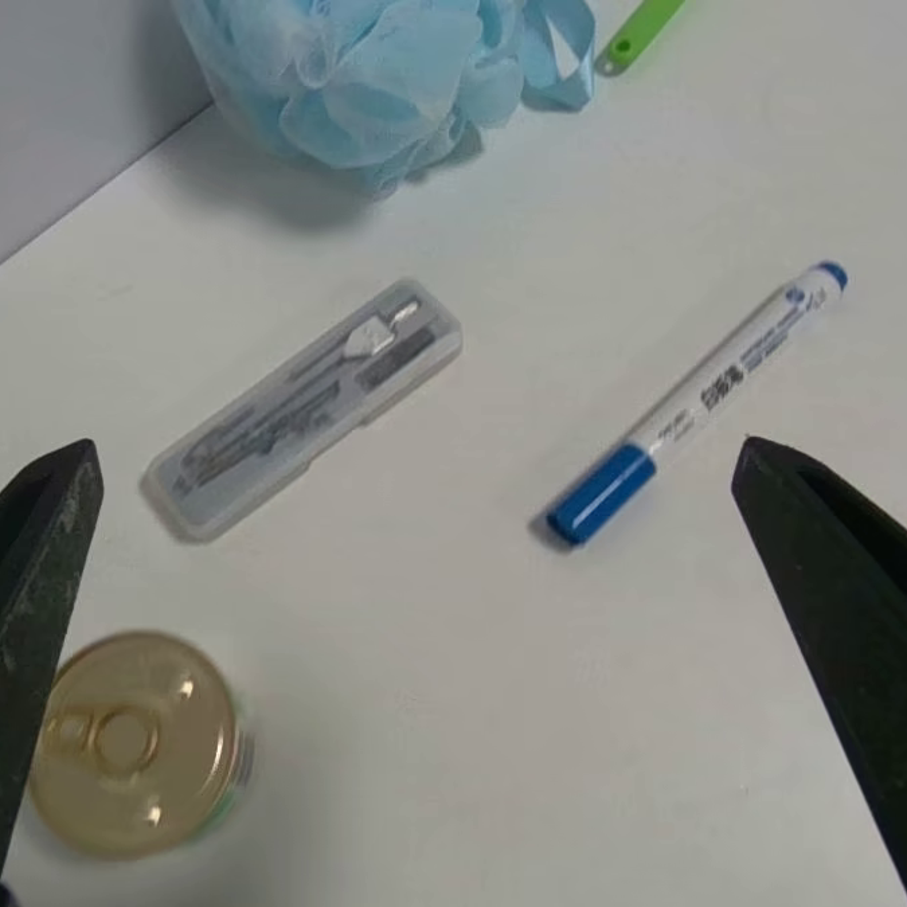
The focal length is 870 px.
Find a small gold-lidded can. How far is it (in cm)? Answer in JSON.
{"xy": [140, 770], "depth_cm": 25.8}
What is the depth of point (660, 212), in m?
0.353
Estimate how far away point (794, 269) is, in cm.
33.4
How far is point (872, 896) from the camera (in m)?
0.250
